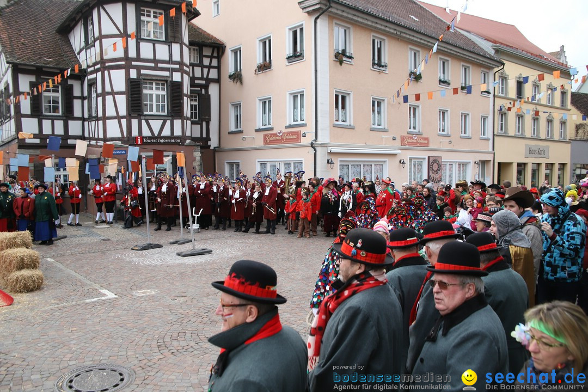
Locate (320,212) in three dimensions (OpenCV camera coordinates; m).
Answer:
(0.92, 0.55, 14.86)

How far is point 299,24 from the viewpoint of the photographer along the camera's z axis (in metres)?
19.4

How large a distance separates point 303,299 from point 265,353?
5.44m

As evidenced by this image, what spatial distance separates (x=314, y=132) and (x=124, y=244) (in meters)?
9.36

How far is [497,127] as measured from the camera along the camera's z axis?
30375 mm

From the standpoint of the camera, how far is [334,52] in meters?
19.2

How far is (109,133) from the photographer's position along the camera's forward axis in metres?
19.5

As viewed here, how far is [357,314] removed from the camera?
2627mm

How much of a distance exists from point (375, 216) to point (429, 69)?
65.2 ft

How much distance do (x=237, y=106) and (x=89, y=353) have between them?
19634 millimetres

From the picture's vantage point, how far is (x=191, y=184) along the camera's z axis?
1720 cm

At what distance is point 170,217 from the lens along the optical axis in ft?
53.4

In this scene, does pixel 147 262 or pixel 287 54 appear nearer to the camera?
pixel 147 262

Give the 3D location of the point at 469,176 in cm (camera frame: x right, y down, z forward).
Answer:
(1138, -126, 2823)

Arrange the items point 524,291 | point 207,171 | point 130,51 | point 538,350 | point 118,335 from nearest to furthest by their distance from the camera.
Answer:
point 538,350 < point 524,291 < point 118,335 < point 130,51 < point 207,171

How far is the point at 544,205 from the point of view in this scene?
5.47m

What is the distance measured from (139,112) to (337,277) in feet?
58.9

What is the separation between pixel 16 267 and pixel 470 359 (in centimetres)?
852

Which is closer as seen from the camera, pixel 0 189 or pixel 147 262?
pixel 147 262

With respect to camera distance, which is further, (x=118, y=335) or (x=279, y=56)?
(x=279, y=56)

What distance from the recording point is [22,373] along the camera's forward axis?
4.83 meters

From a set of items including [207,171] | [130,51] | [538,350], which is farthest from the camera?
[207,171]

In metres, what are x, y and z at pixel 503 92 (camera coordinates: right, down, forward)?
(14.72, -7.28, 30.47)
